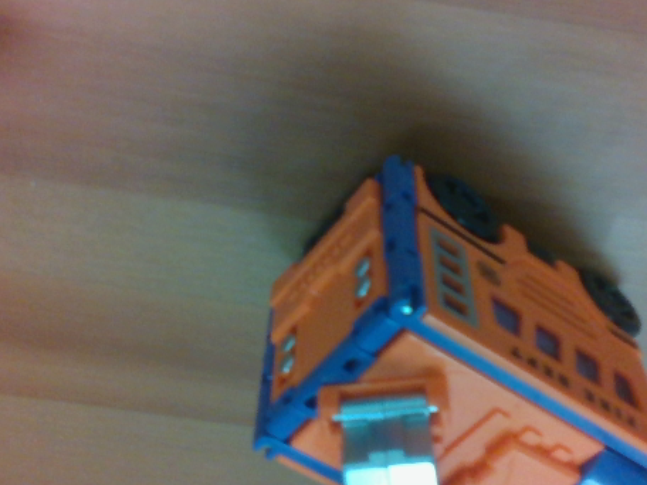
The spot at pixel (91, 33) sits 0.189 m from the camera.
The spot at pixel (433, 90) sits 0.192 m from the camera.
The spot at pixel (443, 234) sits 0.170 m from the camera.
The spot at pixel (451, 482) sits 0.158 m from the camera.
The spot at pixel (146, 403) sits 0.249 m from the camera.
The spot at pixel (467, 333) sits 0.144 m from the camera.
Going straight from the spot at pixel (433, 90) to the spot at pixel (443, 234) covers 0.039 m.
